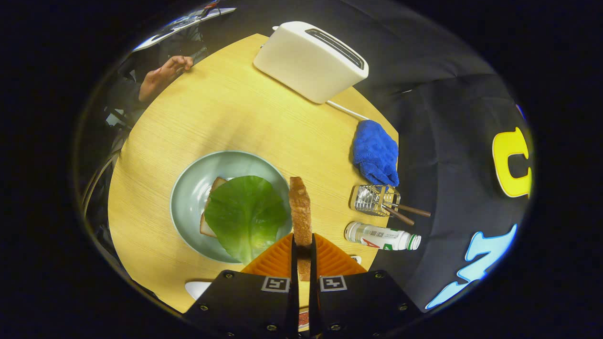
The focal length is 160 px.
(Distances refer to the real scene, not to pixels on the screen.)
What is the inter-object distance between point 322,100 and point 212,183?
0.962 ft

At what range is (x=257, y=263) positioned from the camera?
0.278ft

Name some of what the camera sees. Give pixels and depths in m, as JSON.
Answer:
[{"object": "bread slice", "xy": [206, 227], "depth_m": 0.196}, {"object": "blue cloth", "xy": [375, 152], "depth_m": 0.353}, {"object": "white toaster", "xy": [312, 59], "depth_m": 0.213}, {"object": "large green leaf", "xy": [245, 214], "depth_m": 0.221}, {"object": "round wooden table", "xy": [225, 107], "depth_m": 0.252}, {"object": "plastic bottle", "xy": [383, 236], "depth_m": 0.262}]

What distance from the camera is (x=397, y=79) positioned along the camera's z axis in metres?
0.602

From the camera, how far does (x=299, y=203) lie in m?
0.107

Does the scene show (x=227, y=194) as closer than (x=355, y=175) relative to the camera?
Yes

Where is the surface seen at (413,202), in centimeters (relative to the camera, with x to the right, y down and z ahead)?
(39.8, 13.0, 44.3)

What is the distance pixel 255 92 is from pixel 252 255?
1.159ft

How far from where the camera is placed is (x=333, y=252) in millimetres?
100

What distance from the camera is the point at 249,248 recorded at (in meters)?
0.214

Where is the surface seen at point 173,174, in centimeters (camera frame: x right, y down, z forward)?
(-21.8, 0.7, 19.9)

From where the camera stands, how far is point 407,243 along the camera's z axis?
0.217 m

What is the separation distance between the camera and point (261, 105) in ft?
0.937

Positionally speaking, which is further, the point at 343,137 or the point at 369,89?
the point at 369,89

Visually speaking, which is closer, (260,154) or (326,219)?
(260,154)

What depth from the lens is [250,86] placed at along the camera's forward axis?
0.900 ft

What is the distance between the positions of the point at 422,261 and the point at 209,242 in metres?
0.585

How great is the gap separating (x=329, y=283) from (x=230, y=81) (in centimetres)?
37.7
